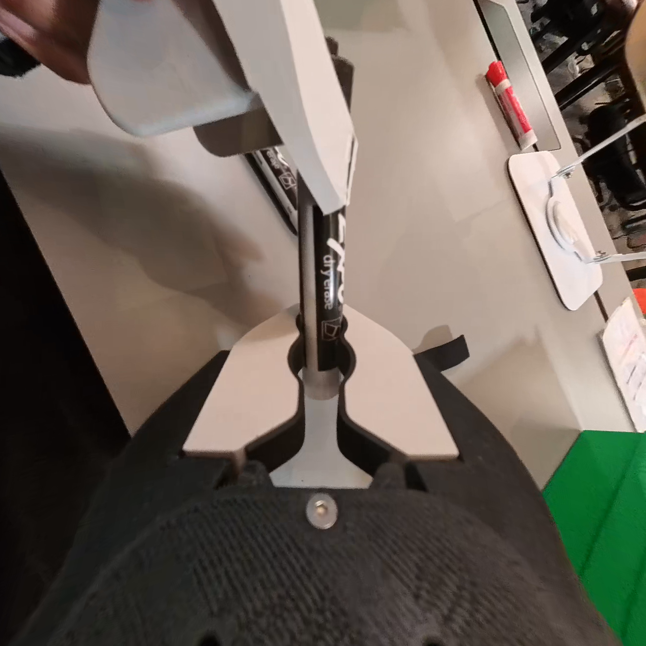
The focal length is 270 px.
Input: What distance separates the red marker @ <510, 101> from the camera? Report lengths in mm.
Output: 371 mm
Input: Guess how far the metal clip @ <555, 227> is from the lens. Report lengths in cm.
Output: 37.6 cm
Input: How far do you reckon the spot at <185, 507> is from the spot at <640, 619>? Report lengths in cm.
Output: 26.6 cm
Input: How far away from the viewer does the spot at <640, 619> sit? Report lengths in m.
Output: 0.154 m
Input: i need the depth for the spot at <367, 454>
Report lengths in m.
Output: 0.071 m
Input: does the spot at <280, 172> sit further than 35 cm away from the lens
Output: No
